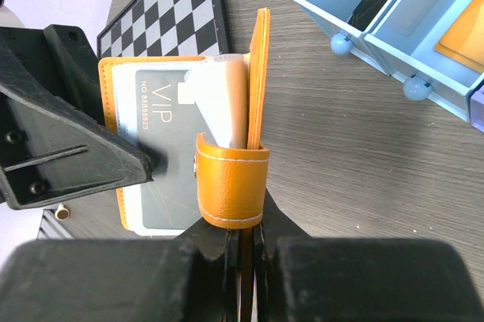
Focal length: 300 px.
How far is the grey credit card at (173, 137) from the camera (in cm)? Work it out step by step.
Actual size ~ 8.5 cm
Endpoints: (172, 70), (176, 229)
Size in the image = sqrt((176 - 172)**2 + (229 - 70)**2) = 159 px
Distance from the camera = focal length * actual size / size in the image = 300 * 8.5 / 159 = 16.0 cm
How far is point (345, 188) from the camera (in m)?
0.274
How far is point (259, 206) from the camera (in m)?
0.091
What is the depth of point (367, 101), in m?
0.272
